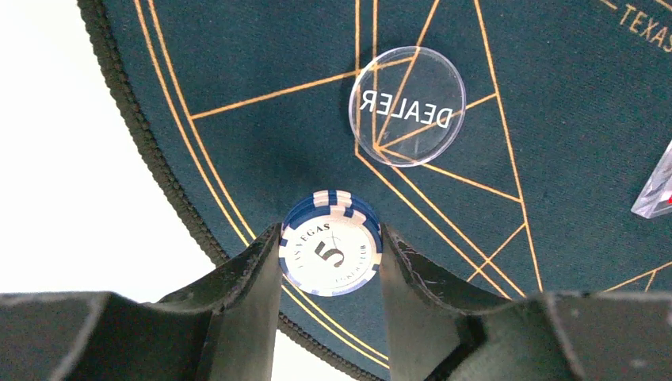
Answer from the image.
Estimate how far the spot at pixel (x=512, y=70) lies from the spot at pixel (x=512, y=33) in the physical scene. Reply in plain English. Answer: Roughly 0.6 inches in a straight line.
Estimate how far the spot at pixel (x=517, y=150) lies from the spot at pixel (x=537, y=85) in the physical scene. Reply in plain English. Answer: Roughly 1.2 inches in a straight line.
Estimate how far the spot at pixel (x=651, y=98) lies from the spot at pixel (x=490, y=275) in the physical scene. Reply in plain English. Answer: Roughly 4.6 inches in a straight line.
